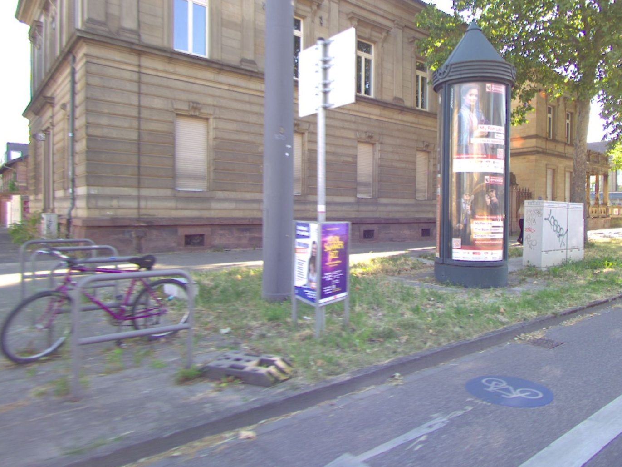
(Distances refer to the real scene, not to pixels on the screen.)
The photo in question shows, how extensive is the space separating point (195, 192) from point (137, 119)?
2442 mm

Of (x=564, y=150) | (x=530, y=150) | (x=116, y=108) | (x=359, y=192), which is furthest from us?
(x=564, y=150)

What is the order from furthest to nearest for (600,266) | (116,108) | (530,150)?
(530,150), (116,108), (600,266)

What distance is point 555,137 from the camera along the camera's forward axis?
1032 inches

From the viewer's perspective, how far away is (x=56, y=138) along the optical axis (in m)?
15.3

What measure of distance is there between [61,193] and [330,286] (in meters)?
10.9

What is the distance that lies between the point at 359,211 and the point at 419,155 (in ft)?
14.7

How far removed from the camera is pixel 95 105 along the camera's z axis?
11.8m

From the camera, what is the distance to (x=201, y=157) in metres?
13.8

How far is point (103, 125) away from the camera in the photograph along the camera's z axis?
11.9 meters

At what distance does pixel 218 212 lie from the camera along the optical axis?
13929 millimetres

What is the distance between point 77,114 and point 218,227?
15.3ft

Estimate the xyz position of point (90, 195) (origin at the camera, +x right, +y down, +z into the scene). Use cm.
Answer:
(-550, -94, 1192)

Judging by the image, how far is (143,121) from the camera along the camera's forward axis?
12515mm

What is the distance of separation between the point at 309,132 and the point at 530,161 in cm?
1638

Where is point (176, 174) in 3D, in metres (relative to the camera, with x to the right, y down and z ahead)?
(-3.85, -1.67, 13.45)

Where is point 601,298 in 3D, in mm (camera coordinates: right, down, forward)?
(4935, 1073, 7270)

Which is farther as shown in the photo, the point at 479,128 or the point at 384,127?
the point at 384,127

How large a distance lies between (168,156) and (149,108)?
4.33 feet

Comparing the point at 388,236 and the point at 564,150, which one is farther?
the point at 564,150

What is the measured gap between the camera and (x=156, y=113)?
1270cm

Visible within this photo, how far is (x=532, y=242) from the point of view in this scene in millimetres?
10768

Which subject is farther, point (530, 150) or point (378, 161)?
point (530, 150)
